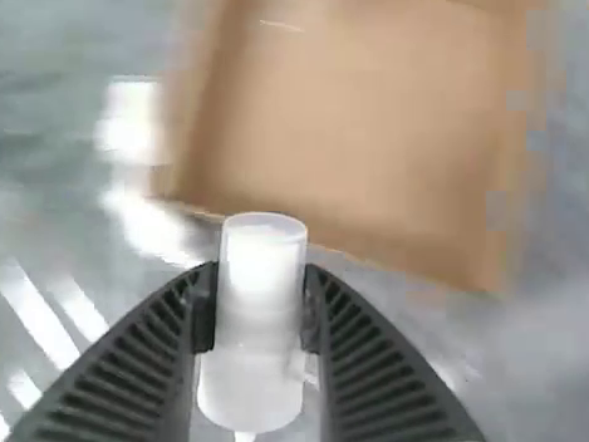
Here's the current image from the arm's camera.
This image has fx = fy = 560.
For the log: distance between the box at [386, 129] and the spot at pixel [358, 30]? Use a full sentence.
From the box at [386, 129] to the spot at pixel [358, 30] it is 2.3 inches.
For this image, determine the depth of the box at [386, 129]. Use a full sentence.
In this image, the depth of the box at [386, 129] is roughly 12.3 inches.
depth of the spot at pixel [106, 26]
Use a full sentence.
The distance between the lens and the spot at pixel [106, 26] is 11.6 inches.
